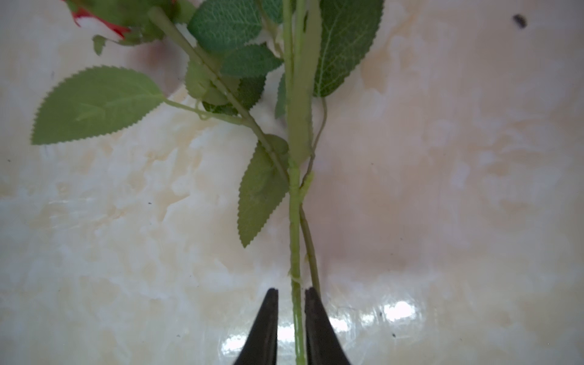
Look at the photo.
(1) does the camera sit more than 6 inches from the spot at (194,29)
Solution: no
(2) From the camera's point of view, which is nearer: the spot at (147,319) or the spot at (332,300)?
Solution: the spot at (332,300)
(3) What depth would a depth sensor at the camera report for the spot at (504,96)?
Solution: 3.8 inches
(4) The spot at (332,300) is how far from the spot at (147,319)?
Solution: 4.9 inches
(5) For this image, determine the depth of the spot at (366,339).
Solution: 4.4 inches
